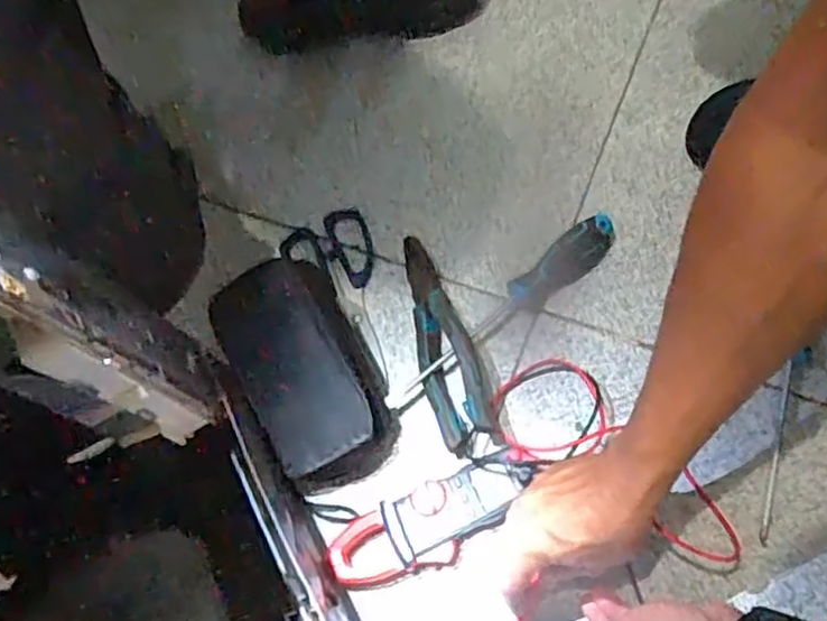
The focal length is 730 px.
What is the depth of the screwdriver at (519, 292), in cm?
63.4
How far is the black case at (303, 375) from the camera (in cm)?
62.5
